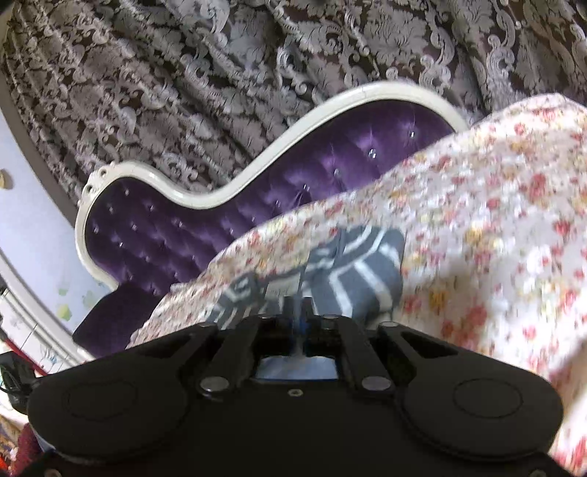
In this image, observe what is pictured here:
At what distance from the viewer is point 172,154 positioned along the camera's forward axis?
77.4cm

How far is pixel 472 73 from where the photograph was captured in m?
0.45

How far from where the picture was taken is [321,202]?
0.66 m

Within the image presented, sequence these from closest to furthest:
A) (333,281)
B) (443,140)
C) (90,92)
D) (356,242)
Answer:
(333,281)
(356,242)
(443,140)
(90,92)

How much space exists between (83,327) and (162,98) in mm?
806

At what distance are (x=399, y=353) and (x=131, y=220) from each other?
1.02 metres

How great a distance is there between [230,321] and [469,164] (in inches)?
20.11

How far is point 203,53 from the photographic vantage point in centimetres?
56.4

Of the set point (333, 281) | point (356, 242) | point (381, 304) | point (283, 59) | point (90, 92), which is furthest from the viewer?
point (90, 92)

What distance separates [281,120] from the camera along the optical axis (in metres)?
0.66

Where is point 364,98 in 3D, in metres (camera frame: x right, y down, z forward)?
(0.152, -0.321, 0.551)

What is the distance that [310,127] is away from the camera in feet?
2.05

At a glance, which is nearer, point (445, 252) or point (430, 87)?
point (445, 252)

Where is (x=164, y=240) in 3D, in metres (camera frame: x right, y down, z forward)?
(-0.470, 0.003, 0.895)

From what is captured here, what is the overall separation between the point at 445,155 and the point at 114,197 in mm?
1050

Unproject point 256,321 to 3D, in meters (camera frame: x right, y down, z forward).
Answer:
(-0.015, 0.029, 0.095)

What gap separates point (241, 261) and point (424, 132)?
0.55 m

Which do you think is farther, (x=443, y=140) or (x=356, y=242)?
(x=443, y=140)

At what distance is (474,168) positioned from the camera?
0.38 meters

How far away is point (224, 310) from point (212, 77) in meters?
0.57

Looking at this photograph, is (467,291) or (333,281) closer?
(467,291)

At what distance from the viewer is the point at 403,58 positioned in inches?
18.75

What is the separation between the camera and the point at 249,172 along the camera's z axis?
29.48 inches
